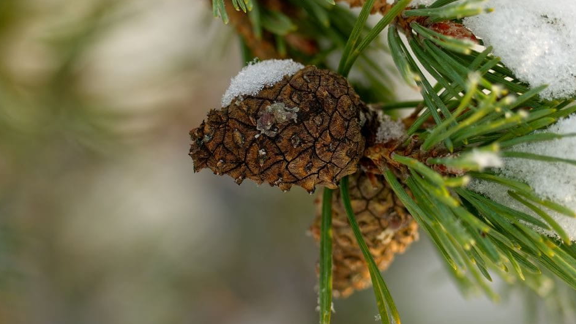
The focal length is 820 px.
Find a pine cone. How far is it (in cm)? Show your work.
Location: (285, 132)
Edge pixels: (191, 151), (362, 118)
Span in the image = √((362 − 191)² + (151 − 118)²) = 174 px
Real span ≈ 3.9 cm
Depth = focal length × real span ÷ span in the image = 820 × 3.9 ÷ 174 = 18.4 cm
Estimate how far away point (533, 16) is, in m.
0.182
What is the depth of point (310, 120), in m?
0.183
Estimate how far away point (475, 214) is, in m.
0.186
